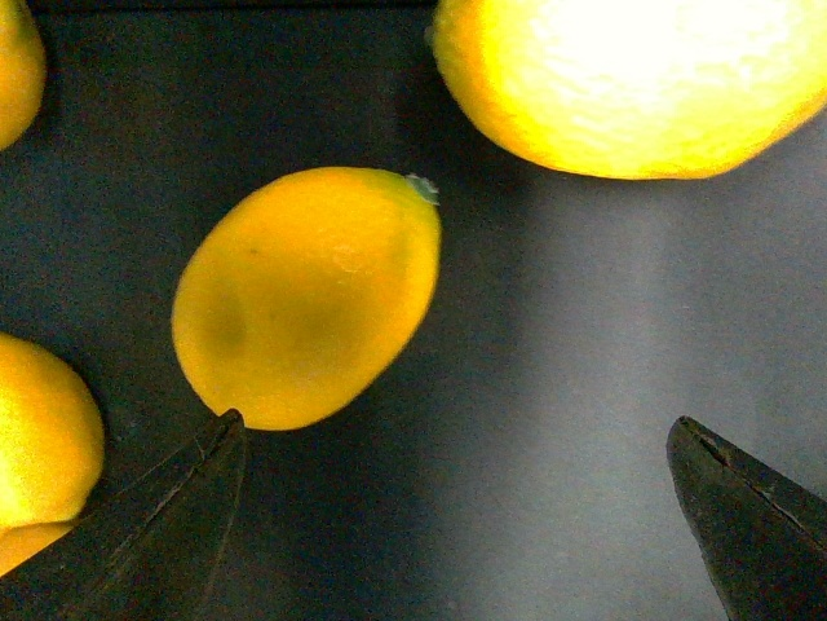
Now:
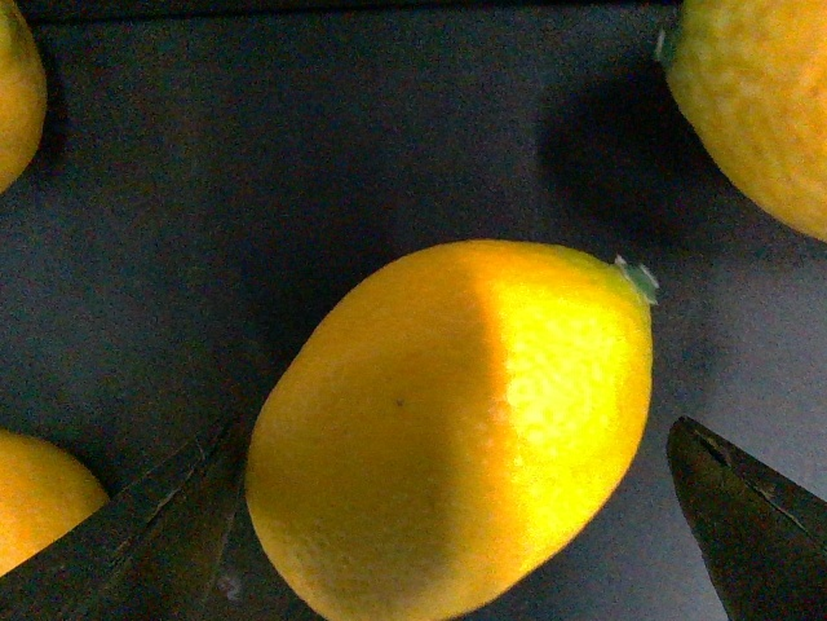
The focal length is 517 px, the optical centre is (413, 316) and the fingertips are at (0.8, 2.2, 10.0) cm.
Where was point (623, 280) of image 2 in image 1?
[410, 186]
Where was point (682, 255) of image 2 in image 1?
[471, 181]
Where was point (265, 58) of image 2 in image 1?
[204, 45]
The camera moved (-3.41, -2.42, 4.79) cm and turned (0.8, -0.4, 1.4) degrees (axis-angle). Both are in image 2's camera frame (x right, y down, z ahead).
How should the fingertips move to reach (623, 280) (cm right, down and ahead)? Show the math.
In image 1: (410, 186)
Lens distortion: small
Corrected for the turn = (410, 186) rotated by (-0.8, 0.4, -1.4) degrees = (411, 194)
Parallax in x = 411 - 623 = -212 px
Pixels from centre = 411 - 413 = -2 px
Depth = (focal length * move right - pixels from centre * move ahead) / parallax = (517 * (-3.41) - (-2) * 4.79) / (-212) = (-1762.97 - (-9.58)) / (-212) = -1753.39 / (-212) = 8.3 cm
Right of the camera = (x - centre x) * depth / focal length = (623 - 413) * 8.3 / 517 = 3.4 cm
Down from the camera = (y - centre y) * depth / focal length = (280 - 316) * 8.3 / 517 = -0.6 cm
Offset = (right, down, depth) - fingertips = (3.4, -0.6, 8.3) - (0.8, 2.2, 10.0) = (2.6, -2.8, -1.7) cm
Between the fingers? no
